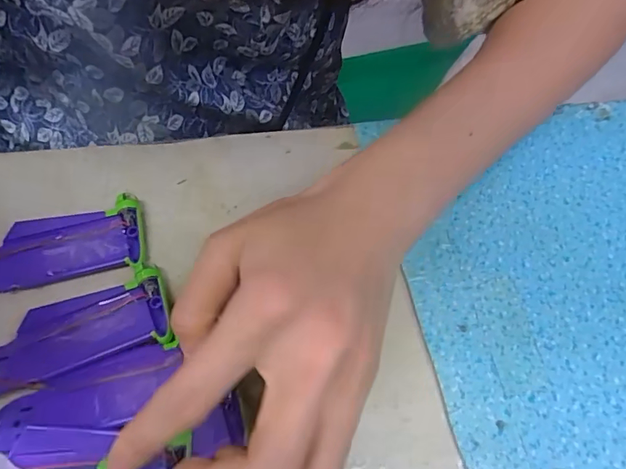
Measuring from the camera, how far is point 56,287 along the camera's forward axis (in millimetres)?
221

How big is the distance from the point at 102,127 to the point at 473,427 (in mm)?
298

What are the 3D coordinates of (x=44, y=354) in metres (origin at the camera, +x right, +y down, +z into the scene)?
(-0.124, 0.055, 0.202)

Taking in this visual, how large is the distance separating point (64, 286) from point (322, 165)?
0.154 metres

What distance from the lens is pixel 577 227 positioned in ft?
0.862

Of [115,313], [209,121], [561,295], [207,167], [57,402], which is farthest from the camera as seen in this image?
[209,121]

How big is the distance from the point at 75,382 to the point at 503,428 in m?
0.187

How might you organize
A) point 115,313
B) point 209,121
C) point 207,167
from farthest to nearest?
1. point 209,121
2. point 207,167
3. point 115,313

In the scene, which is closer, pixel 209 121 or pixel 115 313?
pixel 115 313

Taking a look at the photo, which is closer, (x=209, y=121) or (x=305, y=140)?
(x=305, y=140)

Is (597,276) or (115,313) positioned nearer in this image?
(115,313)

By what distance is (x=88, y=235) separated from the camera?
234 mm

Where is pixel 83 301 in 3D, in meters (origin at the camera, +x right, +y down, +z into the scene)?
(-0.112, 0.033, 0.217)

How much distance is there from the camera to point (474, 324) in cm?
22.9

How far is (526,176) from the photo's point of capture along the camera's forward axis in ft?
0.912

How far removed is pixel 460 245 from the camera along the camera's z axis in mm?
252

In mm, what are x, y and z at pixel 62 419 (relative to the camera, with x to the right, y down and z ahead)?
(-106, 79, 186)

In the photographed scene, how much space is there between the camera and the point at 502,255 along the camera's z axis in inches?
9.82

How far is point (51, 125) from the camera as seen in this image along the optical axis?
356 mm

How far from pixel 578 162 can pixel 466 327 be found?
132mm

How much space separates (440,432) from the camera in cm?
20.2

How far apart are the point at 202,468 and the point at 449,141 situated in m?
0.175

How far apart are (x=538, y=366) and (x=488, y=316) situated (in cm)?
3.0
